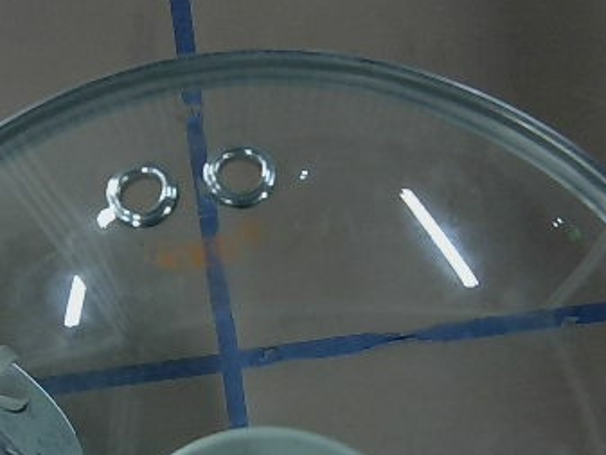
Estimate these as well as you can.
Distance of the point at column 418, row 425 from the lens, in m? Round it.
0.43
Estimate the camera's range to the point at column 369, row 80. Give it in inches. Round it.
8
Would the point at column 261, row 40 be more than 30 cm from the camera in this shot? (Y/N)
Y
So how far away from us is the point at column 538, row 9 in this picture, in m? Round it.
0.44
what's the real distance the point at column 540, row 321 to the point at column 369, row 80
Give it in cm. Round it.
28
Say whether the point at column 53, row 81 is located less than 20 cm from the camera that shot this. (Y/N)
N
